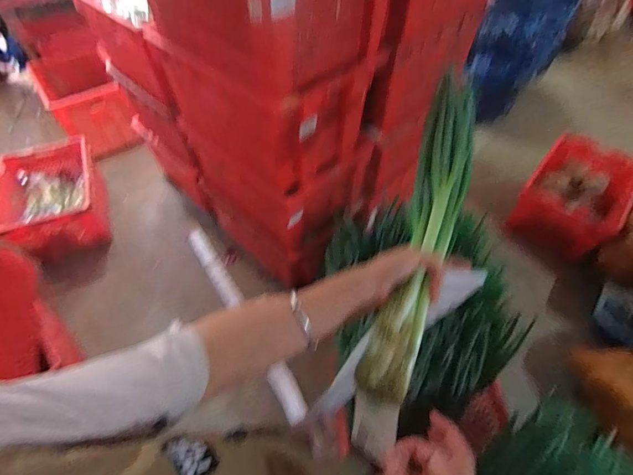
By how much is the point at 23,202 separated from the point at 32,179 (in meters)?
0.15

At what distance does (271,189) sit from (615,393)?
54.86 inches

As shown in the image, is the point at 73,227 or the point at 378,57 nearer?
the point at 378,57

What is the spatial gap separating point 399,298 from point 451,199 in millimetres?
161

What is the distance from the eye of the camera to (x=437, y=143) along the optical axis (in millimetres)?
505

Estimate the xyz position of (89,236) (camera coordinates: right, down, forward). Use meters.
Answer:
(-1.280, -0.005, 1.848)

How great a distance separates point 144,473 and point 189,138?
4.020 feet

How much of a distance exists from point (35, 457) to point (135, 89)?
1645 mm

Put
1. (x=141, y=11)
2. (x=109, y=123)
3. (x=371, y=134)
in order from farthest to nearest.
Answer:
1. (x=109, y=123)
2. (x=141, y=11)
3. (x=371, y=134)

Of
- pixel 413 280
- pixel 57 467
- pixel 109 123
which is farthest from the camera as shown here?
pixel 109 123

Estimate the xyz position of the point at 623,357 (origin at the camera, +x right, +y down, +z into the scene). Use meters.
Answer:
(1.132, 0.444, 1.207)

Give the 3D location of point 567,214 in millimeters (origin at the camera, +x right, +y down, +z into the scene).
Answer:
(1231, -112, 1601)

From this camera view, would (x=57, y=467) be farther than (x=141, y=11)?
No

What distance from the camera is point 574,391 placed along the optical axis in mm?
1251

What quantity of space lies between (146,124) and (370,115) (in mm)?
1352

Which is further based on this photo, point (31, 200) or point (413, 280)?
point (31, 200)

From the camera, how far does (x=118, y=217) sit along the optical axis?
2031 millimetres

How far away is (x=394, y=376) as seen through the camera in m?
0.34

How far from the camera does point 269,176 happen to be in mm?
1087

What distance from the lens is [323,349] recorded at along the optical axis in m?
1.32

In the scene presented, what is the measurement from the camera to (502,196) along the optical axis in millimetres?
1871

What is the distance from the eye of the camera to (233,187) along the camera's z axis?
1.28 m

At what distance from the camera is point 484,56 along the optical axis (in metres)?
2.03
